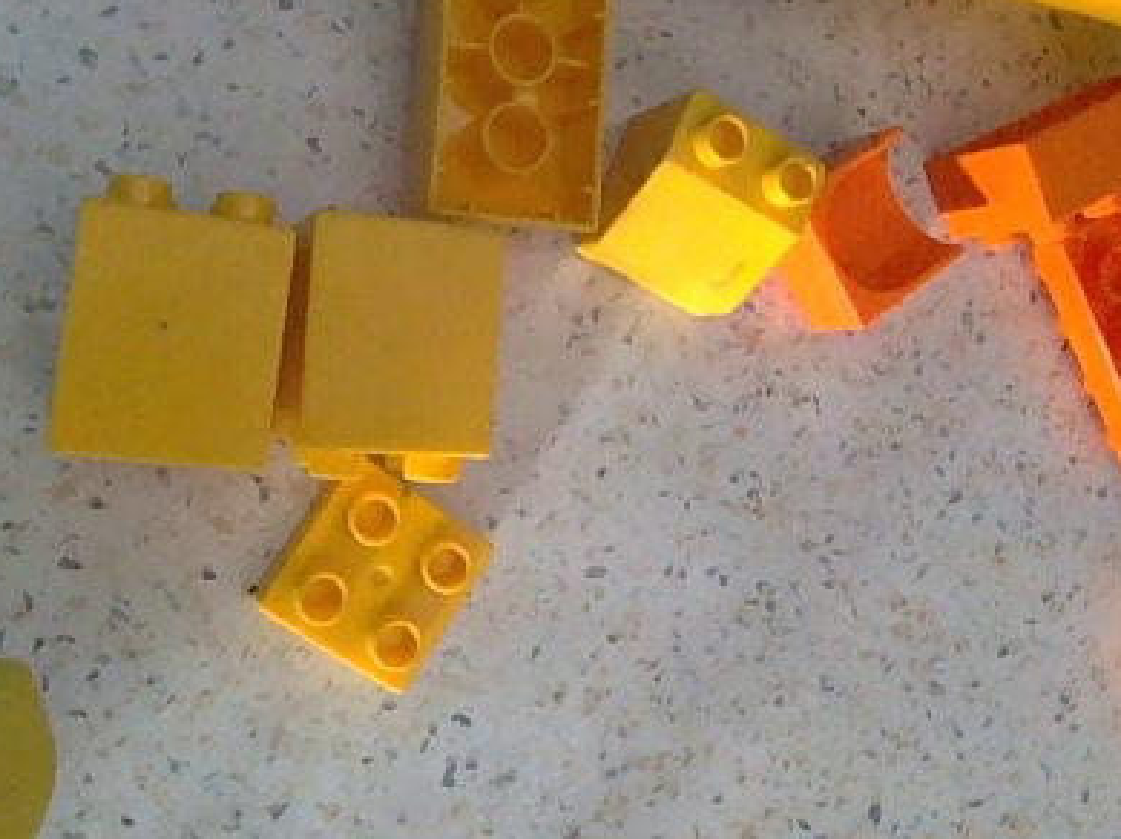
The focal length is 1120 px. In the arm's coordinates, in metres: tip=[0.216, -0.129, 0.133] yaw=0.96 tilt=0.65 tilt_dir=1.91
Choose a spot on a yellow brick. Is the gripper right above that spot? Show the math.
Yellow brick: pixel (372, 578)
Spot straight below the gripper: (338, 532)
Gap right in the image ≈ 0.006 m
Gap up in the image ≈ -0.008 m
Image right, in the arm's axes = (cos(yaw), sin(yaw)) = (cos(0.96), sin(0.96)) = (0.574, 0.819)
Image up, in the arm's axes = (-sin(yaw), cos(yaw)) = (-0.819, 0.574)
Move = gap right × image right + gap up × image up = 0.006 × (0.574, 0.819) + (-0.008) × (-0.819, 0.574) = (0.010, 0.000) m
Goal = tip + move = (0.216, -0.129) + (0.010, 0.000) = (0.226, -0.129) m
Distance to move = √(0.010² + 0.000²) = 0.010 m
Lined up (within 0.02 m)? 0.010 < 0.02, so yes
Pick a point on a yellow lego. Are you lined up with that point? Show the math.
Yellow lego: pixel (711, 196)
Spot straight below the gripper: (338, 532)
Gap right in the image ≈ 0.064 m
Gap up in the image ≈ 0.061 m
Image right, in the arm's axes = (cos(yaw), sin(yaw)) = (cos(0.96), sin(0.96)) = (0.574, 0.819)
Image up, in the arm's axes = (-sin(yaw), cos(yaw)) = (-0.819, 0.574)
Move = gap right × image right + gap up × image up = 0.064 × (0.574, 0.819) + 0.061 × (-0.819, 0.574) = (-0.013, 0.087) m
Goal = tip + move = (0.216, -0.129) + (-0.013, 0.087) = (0.203, -0.042) m
Distance to move = √((-0.013)² + 0.087²) = 0.088 m
Lined up (within 0.02 m)? 0.088 ≥ 0.02, so no
